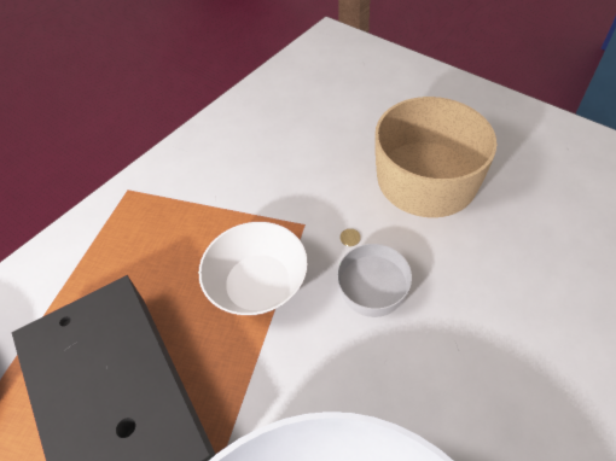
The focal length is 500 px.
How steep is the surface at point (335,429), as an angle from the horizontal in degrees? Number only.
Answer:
78
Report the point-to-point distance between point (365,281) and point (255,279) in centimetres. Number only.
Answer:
10.6
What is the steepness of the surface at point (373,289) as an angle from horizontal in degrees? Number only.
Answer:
0
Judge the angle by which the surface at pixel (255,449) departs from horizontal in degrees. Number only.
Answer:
78
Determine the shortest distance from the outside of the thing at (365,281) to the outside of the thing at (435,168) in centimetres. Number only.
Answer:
6.1
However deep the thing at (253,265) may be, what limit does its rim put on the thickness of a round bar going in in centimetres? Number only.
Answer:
9.5
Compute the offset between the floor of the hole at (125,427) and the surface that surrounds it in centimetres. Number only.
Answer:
2.2
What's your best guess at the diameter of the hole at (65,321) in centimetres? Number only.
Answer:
0.9
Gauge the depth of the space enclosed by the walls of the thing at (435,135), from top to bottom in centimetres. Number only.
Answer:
6.4
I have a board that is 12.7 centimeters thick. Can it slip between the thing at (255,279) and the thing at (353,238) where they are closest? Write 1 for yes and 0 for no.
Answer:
0
